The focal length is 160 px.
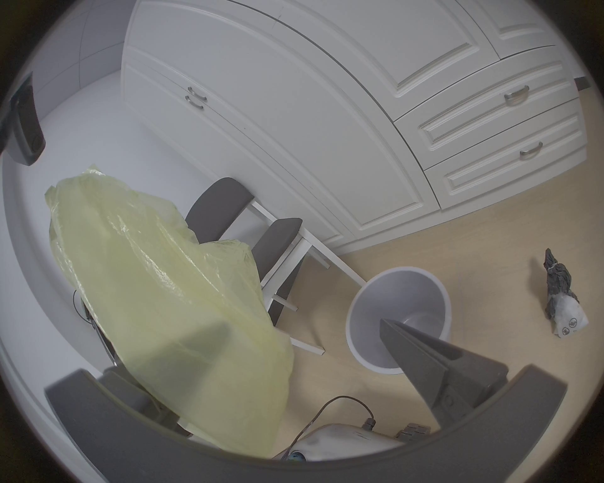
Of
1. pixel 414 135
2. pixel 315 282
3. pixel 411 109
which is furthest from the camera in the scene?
pixel 315 282

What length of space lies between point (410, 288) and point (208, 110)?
0.917 metres

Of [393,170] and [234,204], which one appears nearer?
[393,170]

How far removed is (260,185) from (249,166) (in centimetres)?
10.3

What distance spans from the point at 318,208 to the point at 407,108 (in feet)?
1.663

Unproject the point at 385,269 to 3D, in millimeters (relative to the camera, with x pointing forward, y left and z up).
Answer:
(652, -358, -119)

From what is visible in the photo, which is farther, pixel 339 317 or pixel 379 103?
pixel 339 317

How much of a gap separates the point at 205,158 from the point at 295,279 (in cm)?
97.7

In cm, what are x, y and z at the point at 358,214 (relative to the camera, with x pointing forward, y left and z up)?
(67.0, -24.2, 11.8)

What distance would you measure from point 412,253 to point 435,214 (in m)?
0.180

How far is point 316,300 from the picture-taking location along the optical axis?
870 mm

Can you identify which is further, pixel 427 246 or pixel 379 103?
pixel 427 246

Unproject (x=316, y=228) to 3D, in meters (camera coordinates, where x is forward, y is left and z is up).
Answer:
(0.834, -0.075, 0.072)

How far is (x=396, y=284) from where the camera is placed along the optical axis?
36.7 cm

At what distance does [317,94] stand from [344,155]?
209 millimetres

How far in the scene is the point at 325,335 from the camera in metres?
0.665

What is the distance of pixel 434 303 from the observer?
0.986ft

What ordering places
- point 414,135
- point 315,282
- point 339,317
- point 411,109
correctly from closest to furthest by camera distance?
point 411,109, point 414,135, point 339,317, point 315,282

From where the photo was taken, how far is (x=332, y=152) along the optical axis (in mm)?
500

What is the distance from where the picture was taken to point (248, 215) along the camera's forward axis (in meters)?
1.107

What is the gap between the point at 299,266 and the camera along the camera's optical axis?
1.266m

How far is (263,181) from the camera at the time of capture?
0.704m

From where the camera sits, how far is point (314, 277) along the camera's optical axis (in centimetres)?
103.5
